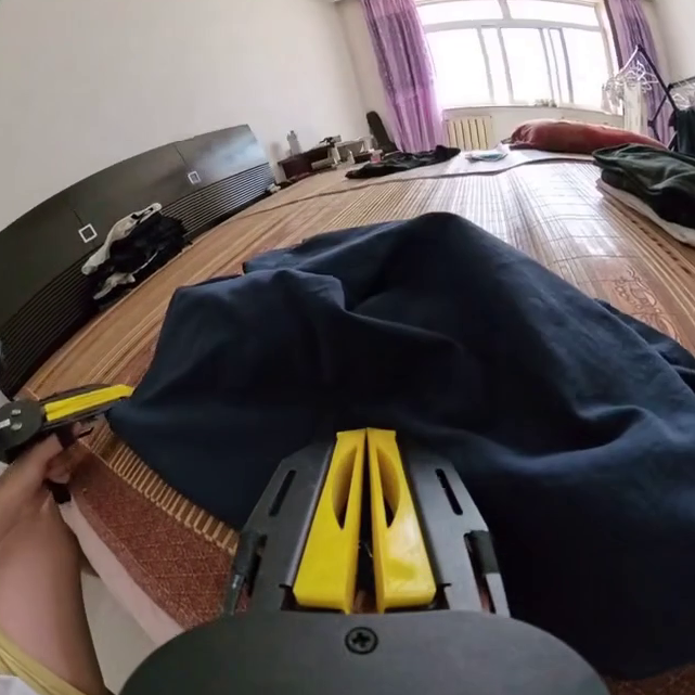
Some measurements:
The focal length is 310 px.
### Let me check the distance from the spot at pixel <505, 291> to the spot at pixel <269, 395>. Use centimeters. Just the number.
23.2

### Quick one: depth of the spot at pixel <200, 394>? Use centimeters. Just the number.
33.7

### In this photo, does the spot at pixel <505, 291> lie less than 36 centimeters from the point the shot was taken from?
Yes.

